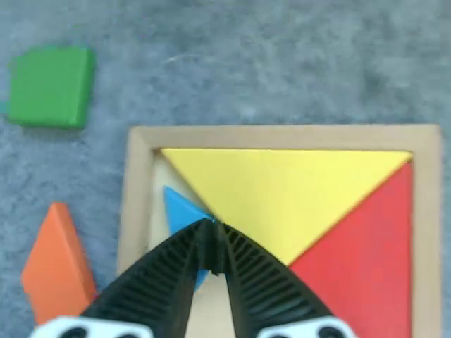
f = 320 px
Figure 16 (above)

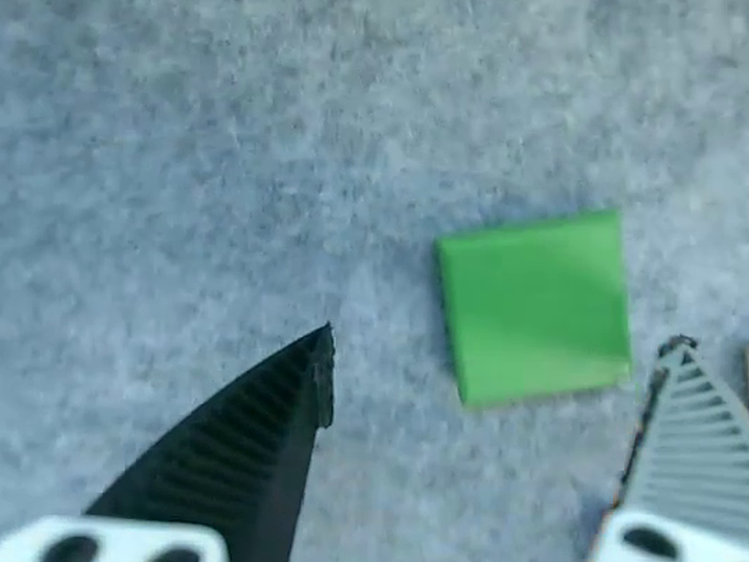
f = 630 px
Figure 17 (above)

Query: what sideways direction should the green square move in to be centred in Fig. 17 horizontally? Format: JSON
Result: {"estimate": "left"}
